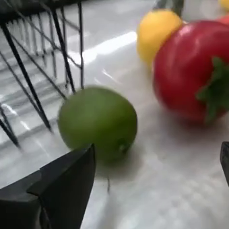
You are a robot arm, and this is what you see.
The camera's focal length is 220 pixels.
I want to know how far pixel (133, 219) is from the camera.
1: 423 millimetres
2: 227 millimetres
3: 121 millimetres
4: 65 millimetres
3: 121 millimetres
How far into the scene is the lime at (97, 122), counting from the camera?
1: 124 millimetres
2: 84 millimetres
1: 124 millimetres
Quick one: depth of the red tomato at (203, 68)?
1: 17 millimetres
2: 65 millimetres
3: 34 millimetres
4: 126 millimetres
4: 126 millimetres
